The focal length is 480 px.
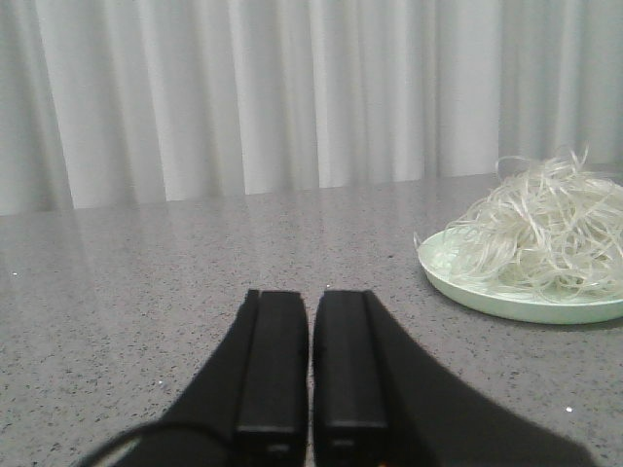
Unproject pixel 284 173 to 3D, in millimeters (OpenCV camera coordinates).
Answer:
(-47, -65, 811)

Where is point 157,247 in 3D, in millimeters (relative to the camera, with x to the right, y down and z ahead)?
(-184, 42, 569)

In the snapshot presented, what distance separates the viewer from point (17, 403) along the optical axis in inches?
11.65

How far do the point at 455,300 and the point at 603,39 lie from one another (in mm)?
647

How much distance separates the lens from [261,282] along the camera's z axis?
442 mm

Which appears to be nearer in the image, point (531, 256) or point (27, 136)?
point (531, 256)

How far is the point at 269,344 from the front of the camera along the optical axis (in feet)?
0.301

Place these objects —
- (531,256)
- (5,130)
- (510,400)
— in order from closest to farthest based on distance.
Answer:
(510,400), (531,256), (5,130)

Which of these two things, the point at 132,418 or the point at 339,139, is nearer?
the point at 132,418

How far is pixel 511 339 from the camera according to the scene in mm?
319

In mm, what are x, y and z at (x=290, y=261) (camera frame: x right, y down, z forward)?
(-22, 51, 490)

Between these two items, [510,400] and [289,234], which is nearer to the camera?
[510,400]

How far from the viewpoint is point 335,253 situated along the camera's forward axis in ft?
1.642

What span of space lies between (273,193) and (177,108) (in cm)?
20.4

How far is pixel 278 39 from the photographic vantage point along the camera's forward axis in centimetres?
74.8

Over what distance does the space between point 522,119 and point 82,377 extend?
0.754 m

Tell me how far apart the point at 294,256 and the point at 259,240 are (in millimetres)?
75

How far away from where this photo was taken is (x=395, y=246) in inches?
19.85

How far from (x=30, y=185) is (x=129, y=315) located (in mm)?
520

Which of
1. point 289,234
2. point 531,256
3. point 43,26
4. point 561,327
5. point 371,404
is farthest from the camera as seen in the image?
point 43,26

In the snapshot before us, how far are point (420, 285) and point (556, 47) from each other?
1.864 ft

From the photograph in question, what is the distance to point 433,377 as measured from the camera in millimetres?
75

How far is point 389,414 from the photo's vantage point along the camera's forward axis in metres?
0.075
